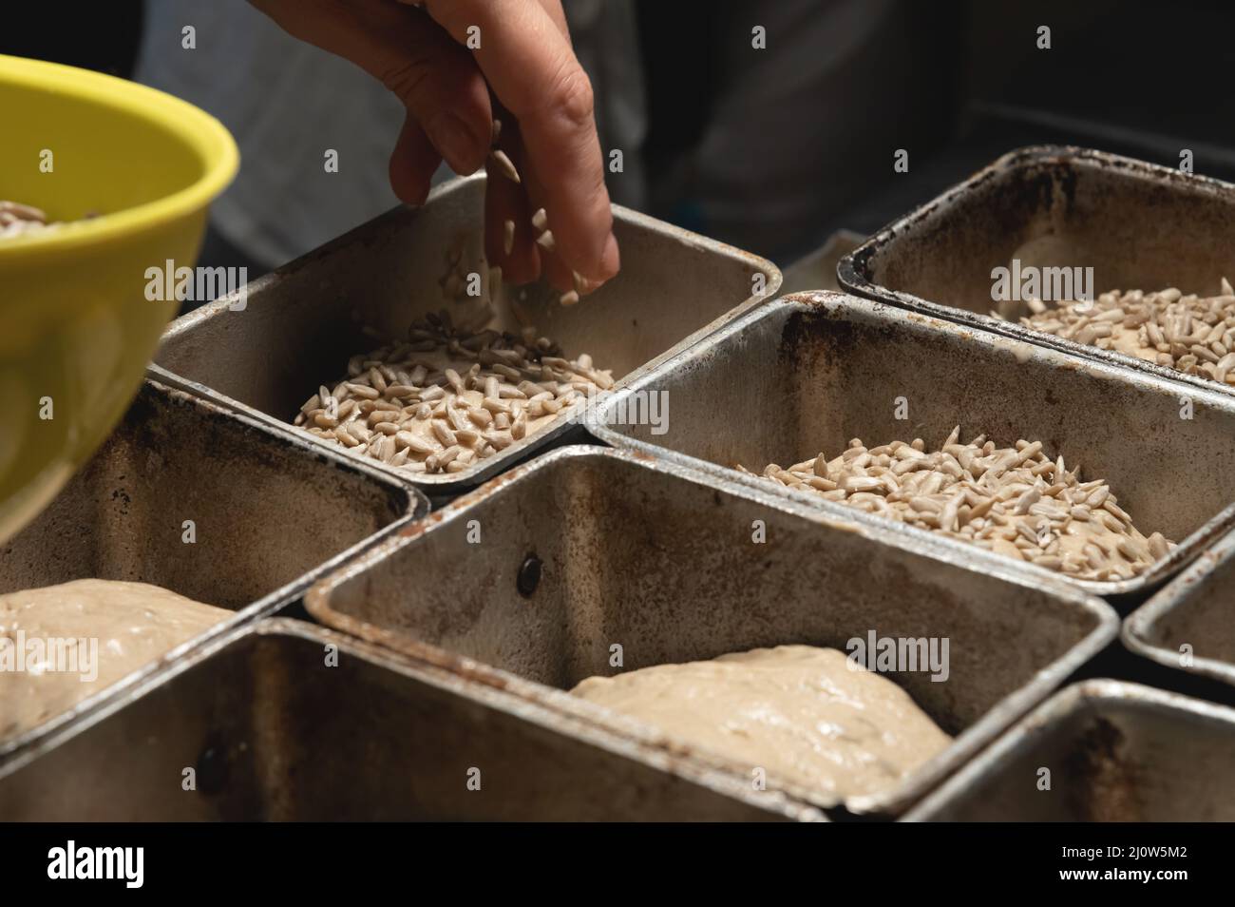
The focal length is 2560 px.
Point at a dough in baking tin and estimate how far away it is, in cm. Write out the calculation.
Pixel: (783, 716)
Edge pixels: (583, 683), (950, 742)
Apparent span = sqrt((950 - 583)**2 + (742 - 683)**2) = 372 px
Real span ~ 8.8 cm
Distance = focal length * real span / apparent span = 2560 * 8.8 / 372 = 60.6 cm
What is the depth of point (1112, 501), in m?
0.695
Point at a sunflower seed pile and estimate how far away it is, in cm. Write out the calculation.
Pixel: (986, 499)
Edge pixels: (737, 466), (1171, 544)
Apparent span = sqrt((1171 - 737)**2 + (544 - 466)**2) = 441 px
Real span ~ 11.8 cm
Distance = focal length * real span / apparent span = 2560 * 11.8 / 441 = 68.5 cm
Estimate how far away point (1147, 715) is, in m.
0.566
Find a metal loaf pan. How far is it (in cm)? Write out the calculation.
Pixel: (700, 596)
Edge pixels: (317, 584), (1102, 646)
Apparent span = sqrt((1102 - 317)**2 + (646 - 584)**2) = 787 px
Real span ~ 19.9 cm
Distance = focal length * real span / apparent span = 2560 * 19.9 / 787 = 64.7 cm
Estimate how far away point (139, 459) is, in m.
0.701
